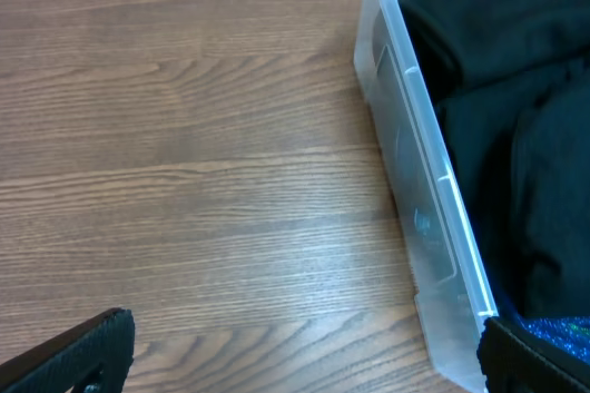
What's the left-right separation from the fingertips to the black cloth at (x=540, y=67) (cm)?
Right: 17.4 cm
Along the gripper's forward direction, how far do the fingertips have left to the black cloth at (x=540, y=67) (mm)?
Around 211 mm
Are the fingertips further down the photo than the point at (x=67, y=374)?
No
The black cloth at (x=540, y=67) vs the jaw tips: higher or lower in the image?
Higher
